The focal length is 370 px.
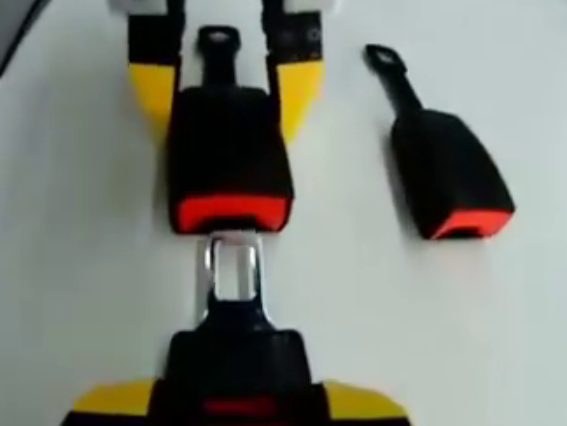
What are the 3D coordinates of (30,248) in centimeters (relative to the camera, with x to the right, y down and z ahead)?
(-11.2, 1.6, 13.8)

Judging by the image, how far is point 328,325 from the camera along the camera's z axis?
0.148 metres

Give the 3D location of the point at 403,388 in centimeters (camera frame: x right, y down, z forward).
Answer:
(5.3, 7.3, 13.9)

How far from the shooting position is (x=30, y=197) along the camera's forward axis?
0.150m

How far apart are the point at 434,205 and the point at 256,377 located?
0.109 metres

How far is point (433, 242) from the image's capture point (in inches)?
6.99

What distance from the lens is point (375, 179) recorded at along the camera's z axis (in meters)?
0.190

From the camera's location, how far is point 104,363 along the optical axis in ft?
0.402

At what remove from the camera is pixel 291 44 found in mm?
141

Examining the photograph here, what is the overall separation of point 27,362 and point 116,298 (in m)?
0.048

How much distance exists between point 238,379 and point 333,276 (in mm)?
66

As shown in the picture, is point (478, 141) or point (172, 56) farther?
point (478, 141)

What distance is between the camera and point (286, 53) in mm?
143

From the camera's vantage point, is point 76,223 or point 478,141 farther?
point 478,141

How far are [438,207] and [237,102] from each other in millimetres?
103

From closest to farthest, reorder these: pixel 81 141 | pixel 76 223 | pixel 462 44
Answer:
pixel 76 223
pixel 81 141
pixel 462 44

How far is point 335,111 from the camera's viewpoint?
0.690ft

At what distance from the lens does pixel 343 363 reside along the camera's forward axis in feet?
0.462

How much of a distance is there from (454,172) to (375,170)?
44mm

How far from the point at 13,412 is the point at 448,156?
22.6cm

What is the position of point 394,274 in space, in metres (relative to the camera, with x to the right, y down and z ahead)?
(0.052, 0.028, 0.165)

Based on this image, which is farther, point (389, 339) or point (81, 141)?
point (81, 141)

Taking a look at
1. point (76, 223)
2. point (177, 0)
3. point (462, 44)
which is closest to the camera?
point (177, 0)
